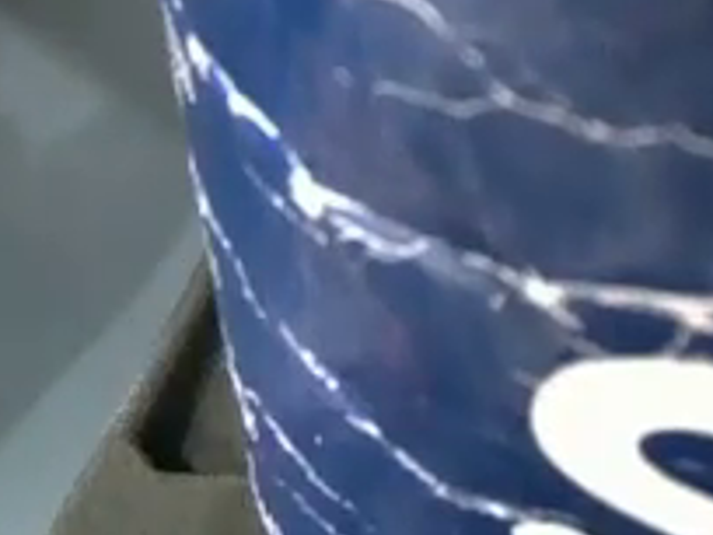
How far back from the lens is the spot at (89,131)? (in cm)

21.4

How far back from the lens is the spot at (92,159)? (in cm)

21.0

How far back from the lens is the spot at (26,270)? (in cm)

19.9

